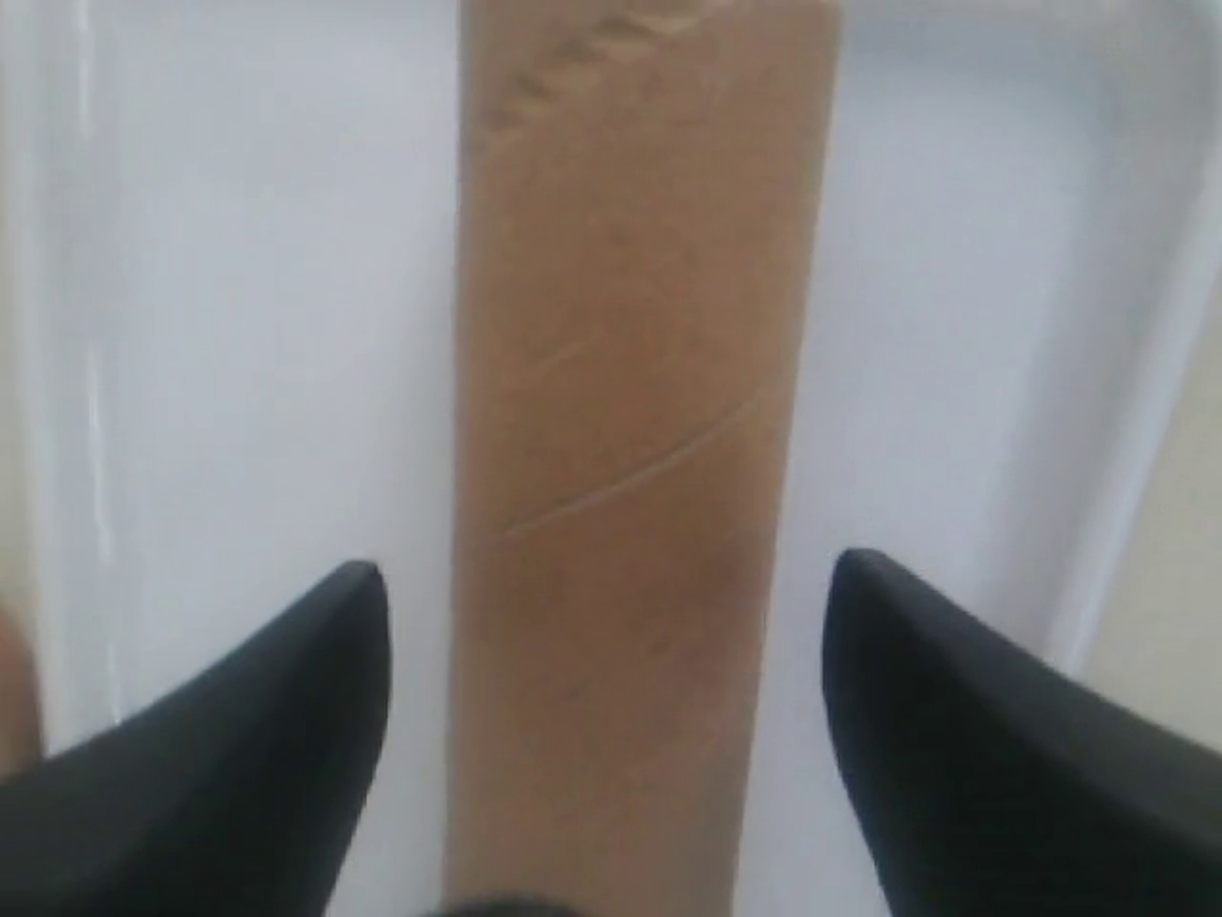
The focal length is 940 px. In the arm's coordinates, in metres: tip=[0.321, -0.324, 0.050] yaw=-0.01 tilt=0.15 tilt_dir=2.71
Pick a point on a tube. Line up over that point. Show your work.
Tube: at (638, 383)
Spot straight below the gripper: (620, 666)
Gap right in the image ≈ 0.002 m
Gap up in the image ≈ 0.037 m
Image right, in the arm's axes = (cos(yaw), sin(yaw)) = (cos(-0.01), sin(-0.01)) = (1.000, -0.010)
Image up, in the arm's axes = (-sin(yaw), cos(yaw)) = (0.010, 1.000)
Move = gap right × image right + gap up × image up = 0.002 × (1.000, -0.010) + 0.037 × (0.010, 1.000) = (0.002, 0.037) m
New position = tip + move = (0.321, -0.324) + (0.002, 0.037) = (0.323, -0.287) m
Distance to move = √(0.002² + 0.037²) = 0.037 m
Lined up before moving (within 0.02 m)? 0.037 ≥ 0.02, so no
